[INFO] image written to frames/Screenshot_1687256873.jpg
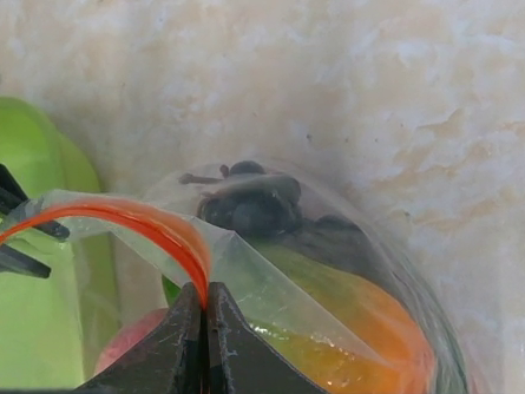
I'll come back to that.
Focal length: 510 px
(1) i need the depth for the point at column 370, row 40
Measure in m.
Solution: 0.353
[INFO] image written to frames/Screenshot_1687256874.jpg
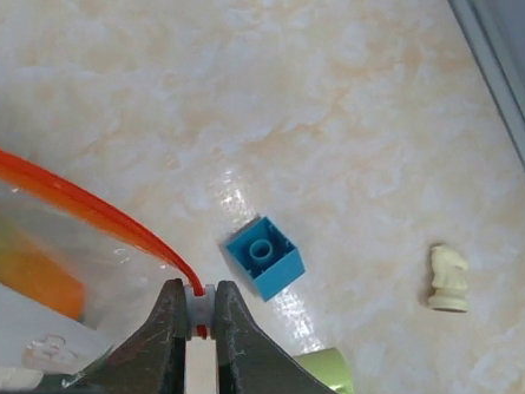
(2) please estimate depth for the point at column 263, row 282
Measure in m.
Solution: 0.291
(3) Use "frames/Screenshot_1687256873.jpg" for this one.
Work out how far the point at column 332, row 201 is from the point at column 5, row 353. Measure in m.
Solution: 0.292
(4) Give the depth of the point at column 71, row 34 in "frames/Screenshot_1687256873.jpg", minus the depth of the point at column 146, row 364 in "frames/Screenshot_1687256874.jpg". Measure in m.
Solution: 0.353
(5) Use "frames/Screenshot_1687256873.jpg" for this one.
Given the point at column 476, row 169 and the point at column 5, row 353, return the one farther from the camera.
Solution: point at column 5, row 353
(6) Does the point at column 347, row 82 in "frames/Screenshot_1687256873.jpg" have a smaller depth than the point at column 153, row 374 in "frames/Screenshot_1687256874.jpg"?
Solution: Nope.
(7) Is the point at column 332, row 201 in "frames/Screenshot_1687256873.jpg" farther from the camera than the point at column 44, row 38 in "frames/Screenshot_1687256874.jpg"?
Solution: Yep.
